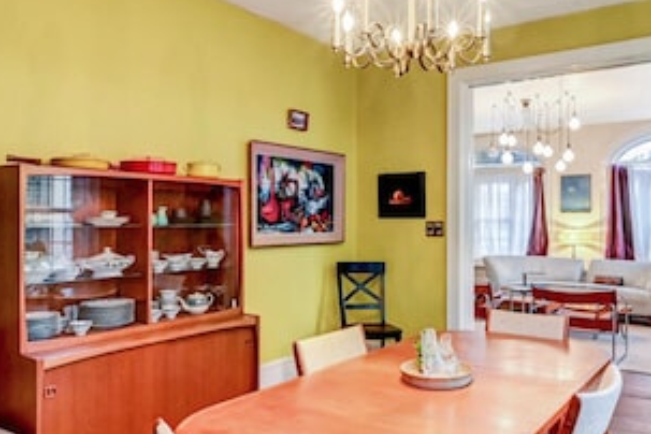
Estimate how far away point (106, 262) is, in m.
2.926
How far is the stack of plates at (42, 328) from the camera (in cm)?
260.2
